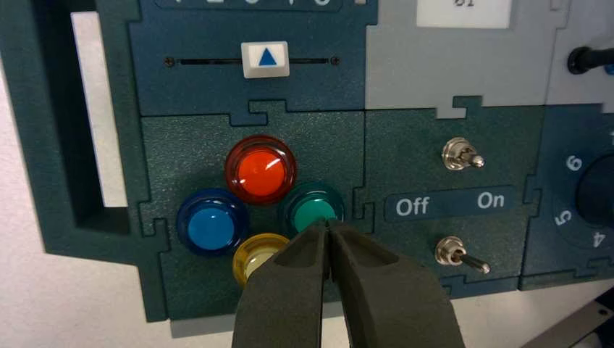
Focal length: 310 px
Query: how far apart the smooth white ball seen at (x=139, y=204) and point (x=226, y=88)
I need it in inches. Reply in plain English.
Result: There isn't a smooth white ball in this view.
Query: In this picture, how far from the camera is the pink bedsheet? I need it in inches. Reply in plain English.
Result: I can't tell, because I don't see any pink bedsheet.
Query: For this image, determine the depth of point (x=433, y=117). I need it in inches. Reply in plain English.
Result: The depth at point (x=433, y=117) is 6.0 inches.
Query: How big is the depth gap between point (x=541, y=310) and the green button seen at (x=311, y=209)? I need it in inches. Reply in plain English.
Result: The difference in camera distance, point (x=541, y=310) minus the green button seen at (x=311, y=209), is 6.5 inches.
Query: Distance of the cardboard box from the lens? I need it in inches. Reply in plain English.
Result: I can't answer that: there isn't a cardboard box in the photo.
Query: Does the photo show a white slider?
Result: yes
